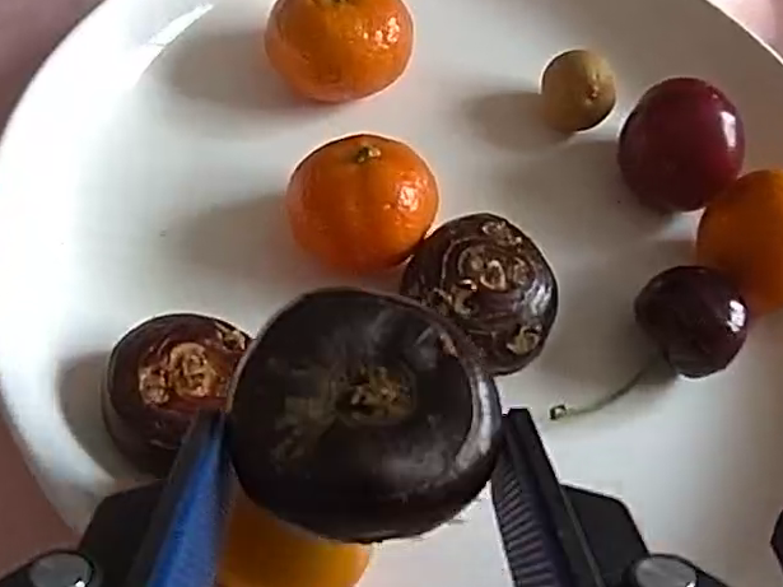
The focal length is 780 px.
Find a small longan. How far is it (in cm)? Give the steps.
Position in the image: (577, 88)
Edge pixels: (571, 49), (584, 130)
Size in the image = √((584 − 571)² + (130 − 49)²) = 82 px
Real size ≈ 2.6 cm
Distance = focal length × real size / size in the image = 780 × 2.6 / 82 = 24.7 cm
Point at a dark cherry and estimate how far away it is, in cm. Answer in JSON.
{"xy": [690, 320], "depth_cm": 18.3}
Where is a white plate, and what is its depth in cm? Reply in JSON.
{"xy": [103, 133], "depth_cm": 21.8}
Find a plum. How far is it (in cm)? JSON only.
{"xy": [681, 143], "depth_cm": 20.9}
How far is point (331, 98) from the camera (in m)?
0.236
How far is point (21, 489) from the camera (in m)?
0.170
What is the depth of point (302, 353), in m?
0.115
